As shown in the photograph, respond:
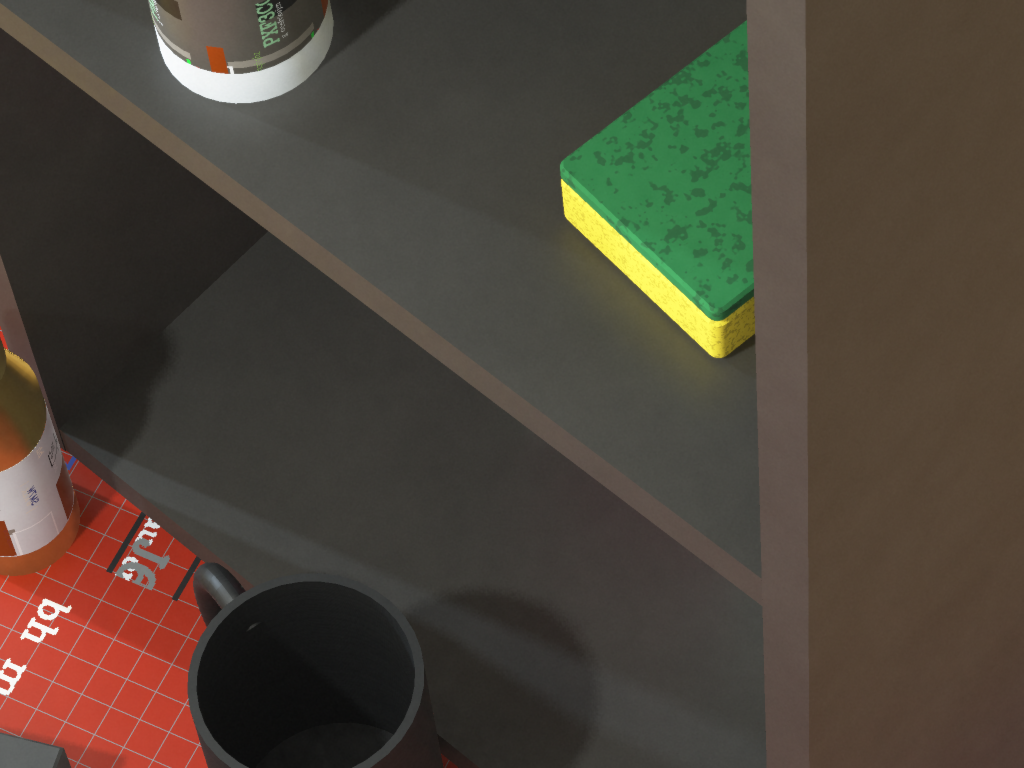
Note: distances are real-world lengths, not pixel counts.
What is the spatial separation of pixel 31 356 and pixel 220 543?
94mm

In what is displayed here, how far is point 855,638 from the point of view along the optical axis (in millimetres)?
1130

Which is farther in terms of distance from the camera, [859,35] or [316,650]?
[316,650]

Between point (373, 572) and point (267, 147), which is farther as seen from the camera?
point (373, 572)

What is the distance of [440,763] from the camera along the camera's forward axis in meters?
1.378

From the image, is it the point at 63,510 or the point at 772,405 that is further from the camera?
the point at 63,510

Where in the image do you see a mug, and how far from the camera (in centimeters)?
(307, 676), 140.0 centimeters

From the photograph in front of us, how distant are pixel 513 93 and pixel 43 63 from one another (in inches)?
8.68

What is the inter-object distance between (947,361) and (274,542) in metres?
0.456

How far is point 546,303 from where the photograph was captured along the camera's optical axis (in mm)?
1138

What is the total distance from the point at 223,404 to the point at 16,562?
94 millimetres

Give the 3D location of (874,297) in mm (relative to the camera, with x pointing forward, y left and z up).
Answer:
(979, -86, 21)

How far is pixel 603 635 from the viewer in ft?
4.696

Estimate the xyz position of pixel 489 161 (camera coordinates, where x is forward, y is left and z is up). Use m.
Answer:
(1.163, 0.006, 0.063)

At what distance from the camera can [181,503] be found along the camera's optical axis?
1468 millimetres

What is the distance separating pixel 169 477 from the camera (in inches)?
58.02

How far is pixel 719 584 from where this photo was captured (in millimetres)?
1438

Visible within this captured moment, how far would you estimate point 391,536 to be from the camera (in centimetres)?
145.6
